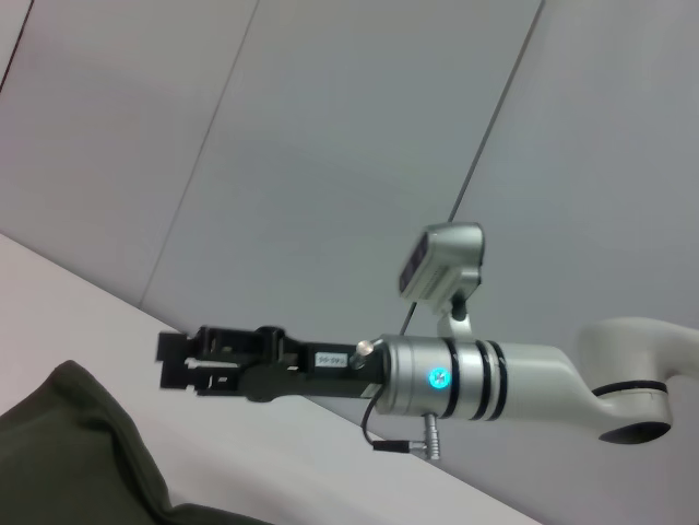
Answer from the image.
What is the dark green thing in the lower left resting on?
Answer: A white surface, probably a table
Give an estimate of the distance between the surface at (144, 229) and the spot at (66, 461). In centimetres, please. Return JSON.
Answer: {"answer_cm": 54.0}
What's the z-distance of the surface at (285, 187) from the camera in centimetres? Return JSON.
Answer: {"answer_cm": 91.7}
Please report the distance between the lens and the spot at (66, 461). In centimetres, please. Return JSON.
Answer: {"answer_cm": 48.8}
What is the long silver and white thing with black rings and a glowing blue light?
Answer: A robot arm
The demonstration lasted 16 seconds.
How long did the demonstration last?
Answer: 16 seconds
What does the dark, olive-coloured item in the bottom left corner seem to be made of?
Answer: It seems to be made of fabric.
